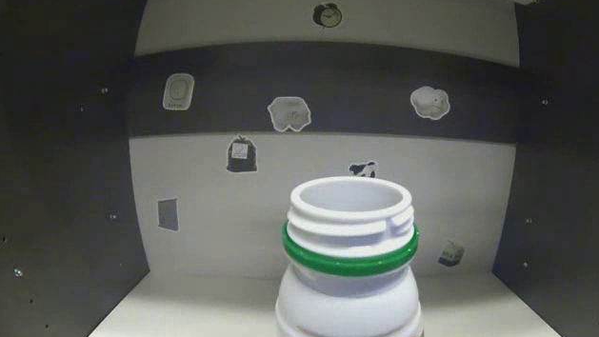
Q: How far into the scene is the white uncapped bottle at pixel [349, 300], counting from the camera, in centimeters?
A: Depth: 7.2 centimeters.
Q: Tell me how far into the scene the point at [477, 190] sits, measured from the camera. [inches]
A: Depth: 13.7 inches.
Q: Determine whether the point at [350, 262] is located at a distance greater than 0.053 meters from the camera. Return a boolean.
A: true
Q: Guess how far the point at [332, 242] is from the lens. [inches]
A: About 2.8 inches.
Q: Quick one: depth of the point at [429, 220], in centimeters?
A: The point at [429, 220] sits about 35.8 centimeters away.
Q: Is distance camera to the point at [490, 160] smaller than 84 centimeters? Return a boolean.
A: true
